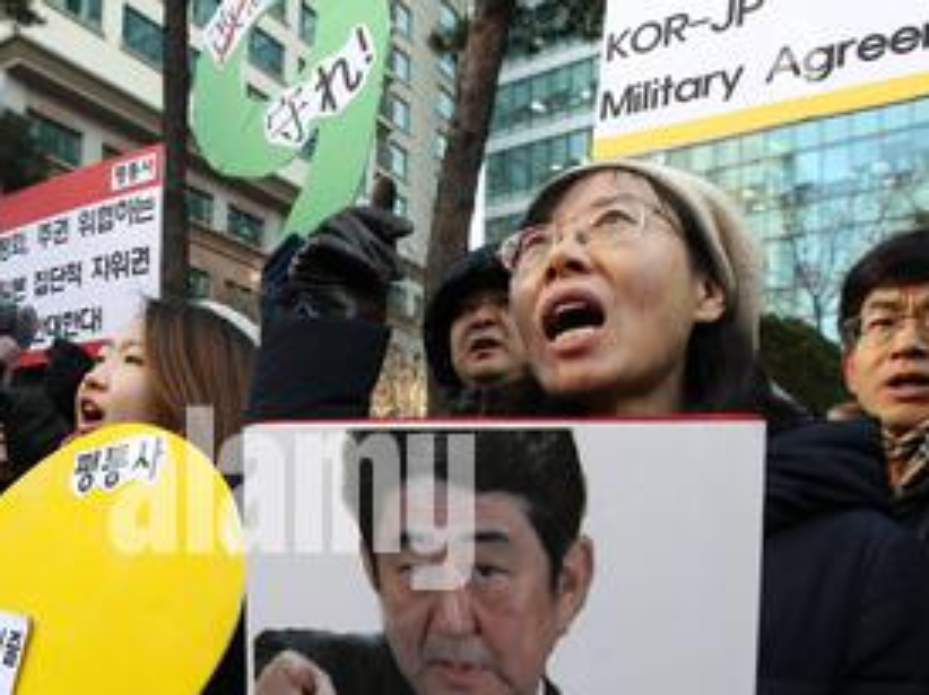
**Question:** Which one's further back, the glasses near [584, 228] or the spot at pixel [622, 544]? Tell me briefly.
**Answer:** The glasses near [584, 228] is more distant.

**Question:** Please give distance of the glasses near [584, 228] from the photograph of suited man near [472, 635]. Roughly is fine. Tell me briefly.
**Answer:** Just about 403 mm.

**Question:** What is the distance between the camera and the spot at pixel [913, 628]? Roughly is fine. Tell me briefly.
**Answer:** Maybe 1159 mm.

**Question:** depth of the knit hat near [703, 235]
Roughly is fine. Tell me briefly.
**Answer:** The knit hat near [703, 235] sits about 1318 mm away.

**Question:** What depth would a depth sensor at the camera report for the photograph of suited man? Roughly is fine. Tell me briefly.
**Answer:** It's 1149 mm away.

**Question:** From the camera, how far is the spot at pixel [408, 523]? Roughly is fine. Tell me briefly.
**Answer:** Close to 1196 mm.

